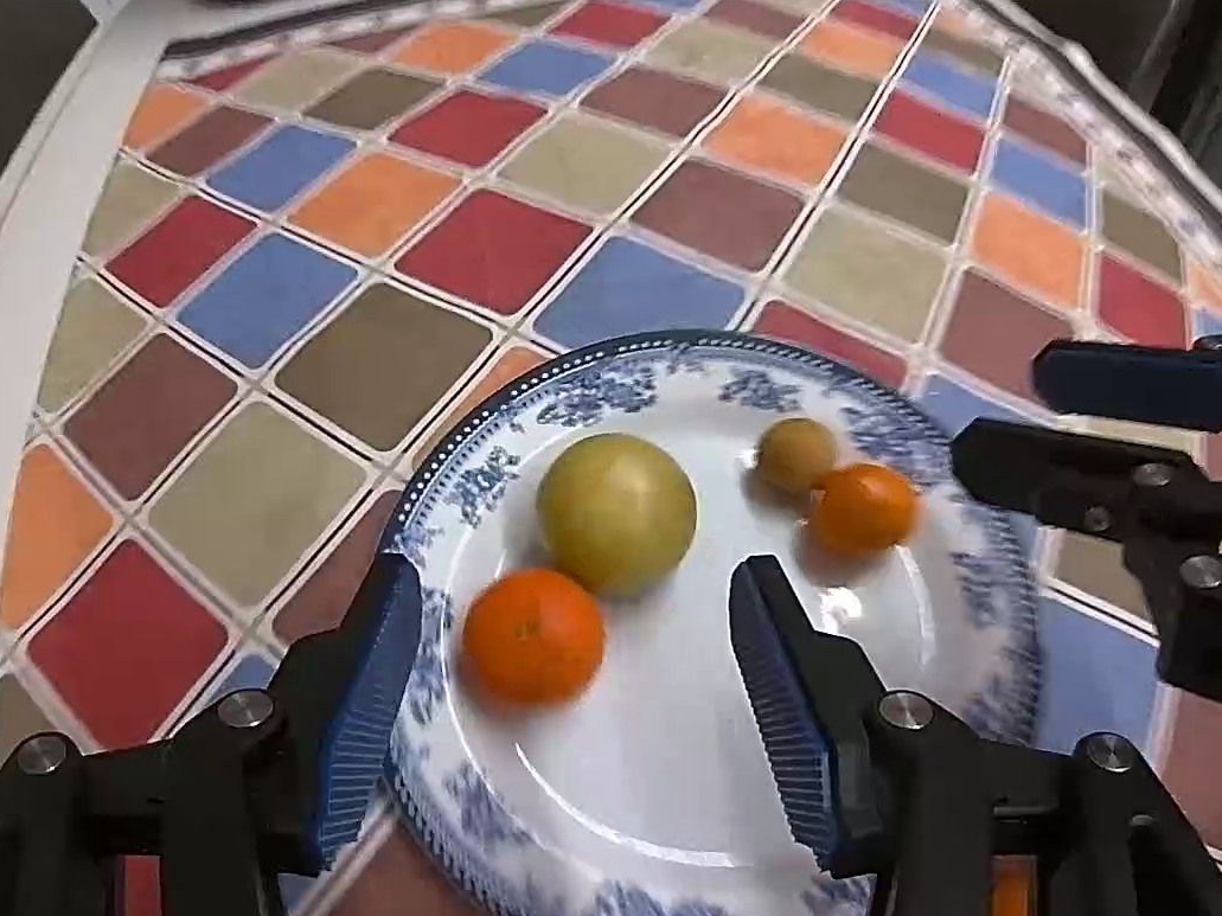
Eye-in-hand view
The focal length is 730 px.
which one is shorter in length in real life, the small yellow fruit seen at 797,450 or the orange seen at 533,627? Answer in JSON.

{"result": "small yellow fruit"}

With respect to the orange seen at 533,627, is the small yellow fruit seen at 797,450 on the right or the left as seen in the photo? Answer in JSON.

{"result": "right"}

The small yellow fruit seen at 797,450 doesn't move. Which direction in the frame, up or down, does the blue-and-white plate seen at 619,825 have to travel to reach it? Answer in JSON.

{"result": "up"}

Within the camera frame, is the blue-and-white plate seen at 619,825 situated up or down from the orange seen at 533,627? Answer in JSON.

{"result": "down"}

